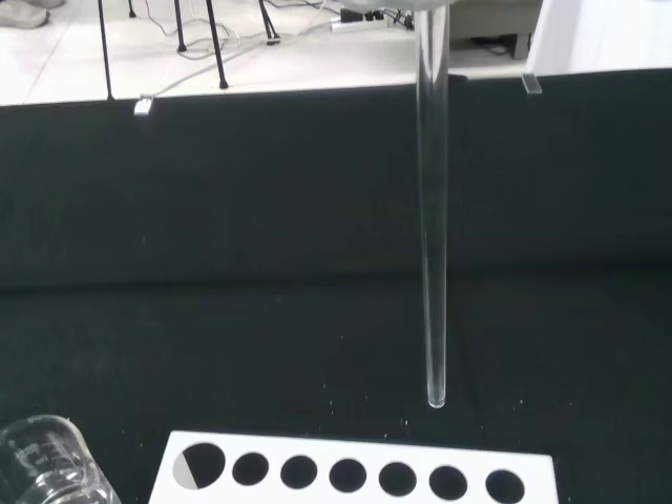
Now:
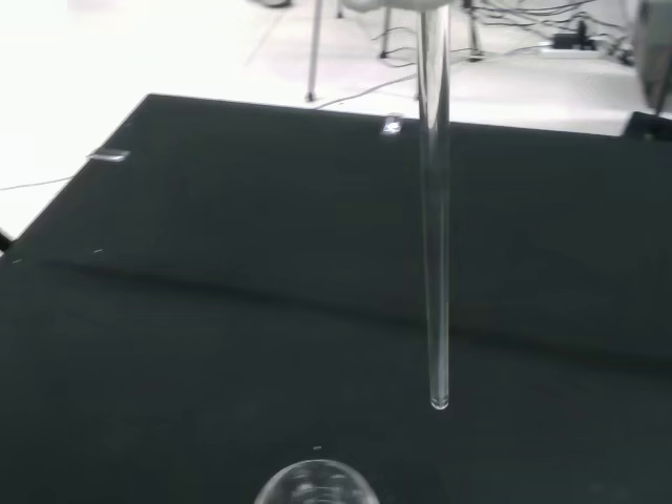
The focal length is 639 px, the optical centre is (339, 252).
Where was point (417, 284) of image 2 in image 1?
[172, 246]
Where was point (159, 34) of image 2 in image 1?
out of view
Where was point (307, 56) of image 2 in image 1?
[102, 59]
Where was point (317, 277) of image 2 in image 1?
[72, 259]
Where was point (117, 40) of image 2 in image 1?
out of view
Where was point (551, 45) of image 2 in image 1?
[341, 20]
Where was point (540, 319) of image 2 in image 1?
[285, 254]
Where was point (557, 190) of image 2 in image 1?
[299, 141]
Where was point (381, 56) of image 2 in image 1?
[180, 50]
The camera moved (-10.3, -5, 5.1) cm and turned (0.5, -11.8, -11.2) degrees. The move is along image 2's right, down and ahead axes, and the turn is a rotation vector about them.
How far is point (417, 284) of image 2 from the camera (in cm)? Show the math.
Same point in image 1: (172, 246)
Lens distortion: small
Without the rotation = (172, 246) rotated by (-0.5, 11.8, 11.2) degrees = (310, 233)
Parallax in x = 310 − 417 = -107 px
Pixels from centre = 310 − 339 = -29 px
Depth = (focal length × move right − pixels from centre × move ahead) ÷ parallax = (639 × (-10.3) − (-29) × 5.1) ÷ (-107) = (-6581.7 − (-147.9)) ÷ (-107) = -6433.8 ÷ (-107) = 60.1 cm
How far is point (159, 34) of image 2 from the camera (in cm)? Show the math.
Same point in image 1: out of view, so can't triangulate
Depth ≈ 281.9 cm
